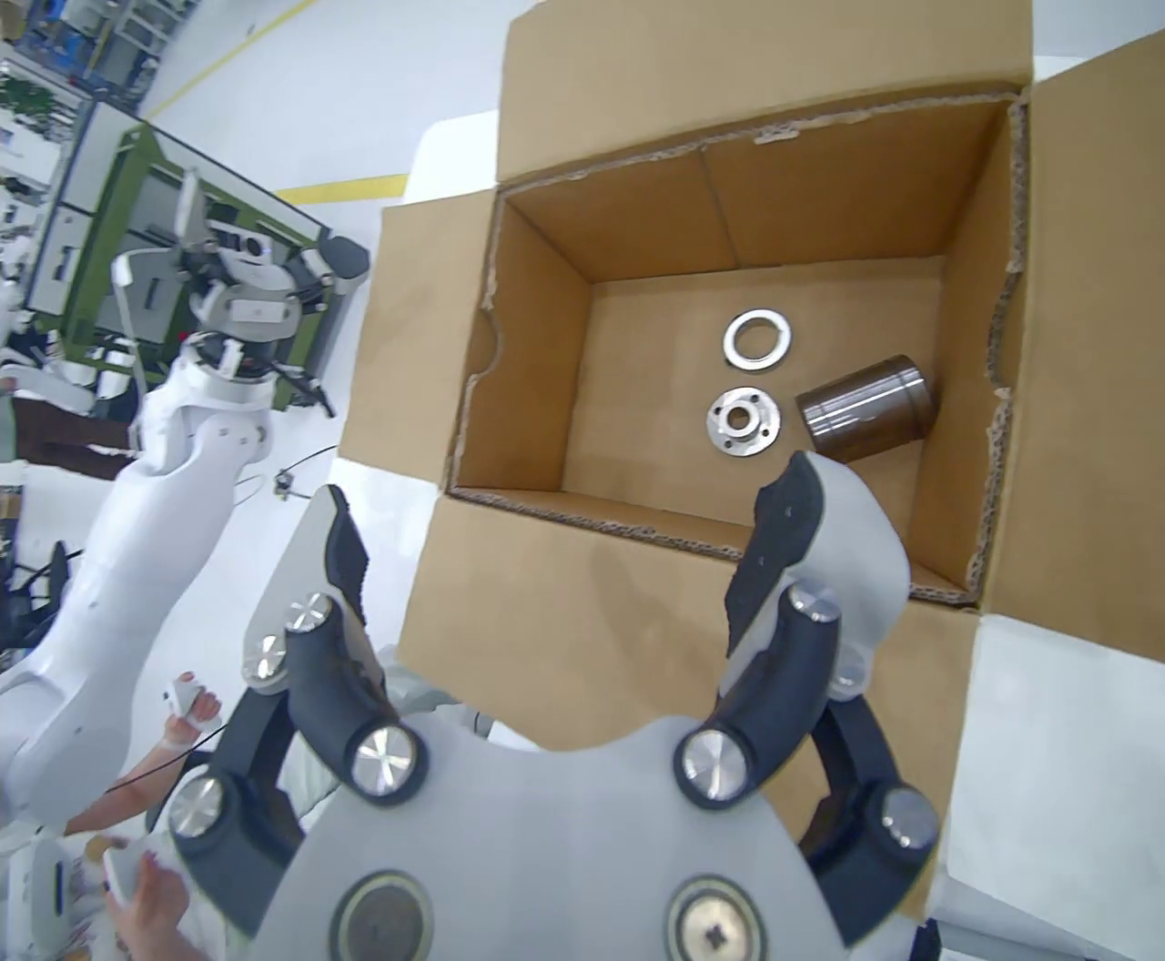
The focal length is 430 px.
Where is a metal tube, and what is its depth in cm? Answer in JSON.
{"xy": [879, 409], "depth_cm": 26.9}
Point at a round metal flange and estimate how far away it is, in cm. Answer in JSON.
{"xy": [742, 419], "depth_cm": 35.9}
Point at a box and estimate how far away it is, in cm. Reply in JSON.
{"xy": [851, 171], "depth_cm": 23.4}
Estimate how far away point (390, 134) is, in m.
1.888
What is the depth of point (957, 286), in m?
0.248
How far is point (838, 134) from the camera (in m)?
0.211
